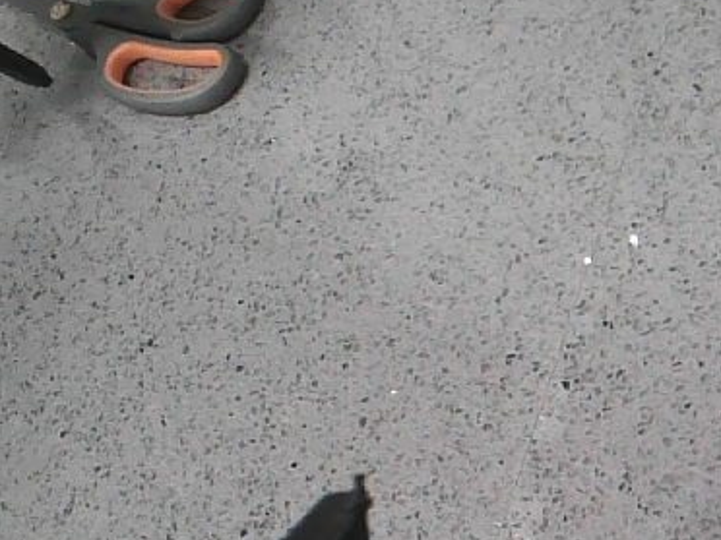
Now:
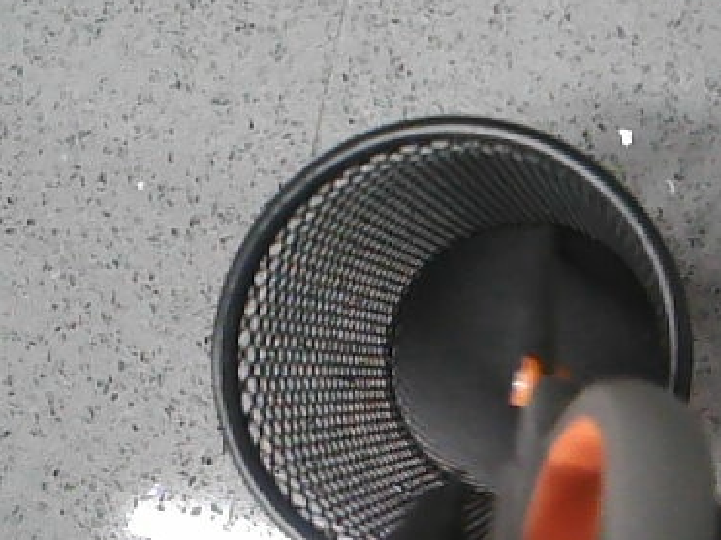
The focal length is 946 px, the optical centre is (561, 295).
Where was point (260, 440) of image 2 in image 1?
out of view
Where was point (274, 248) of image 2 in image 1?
out of view
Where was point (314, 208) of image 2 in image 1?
out of view
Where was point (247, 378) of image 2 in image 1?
out of view
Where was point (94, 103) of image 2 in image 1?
out of view
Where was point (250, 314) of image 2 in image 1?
out of view
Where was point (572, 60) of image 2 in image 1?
out of view
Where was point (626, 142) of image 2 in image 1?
out of view
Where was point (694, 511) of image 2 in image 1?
on the gripper
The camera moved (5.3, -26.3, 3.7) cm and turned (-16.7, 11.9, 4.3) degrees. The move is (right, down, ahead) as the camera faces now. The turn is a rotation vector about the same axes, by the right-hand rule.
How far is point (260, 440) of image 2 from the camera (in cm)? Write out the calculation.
In image 1: out of view, so can't triangulate
Depth by eye ~ 18.7 cm
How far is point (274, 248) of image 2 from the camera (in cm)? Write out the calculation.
In image 1: out of view, so can't triangulate
Depth by eye ~ 18.7 cm
